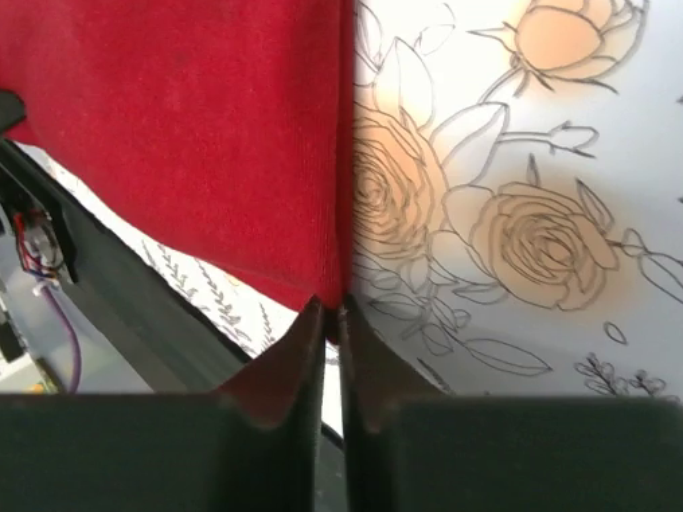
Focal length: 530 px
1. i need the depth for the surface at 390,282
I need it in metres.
Roughly 0.135 m.
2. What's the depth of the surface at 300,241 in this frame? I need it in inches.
Depth: 5.5 in.
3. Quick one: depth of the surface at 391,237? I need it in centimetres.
It's roughly 12.7 cm from the lens.
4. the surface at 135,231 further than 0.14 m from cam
Yes
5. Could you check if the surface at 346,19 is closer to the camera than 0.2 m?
Yes
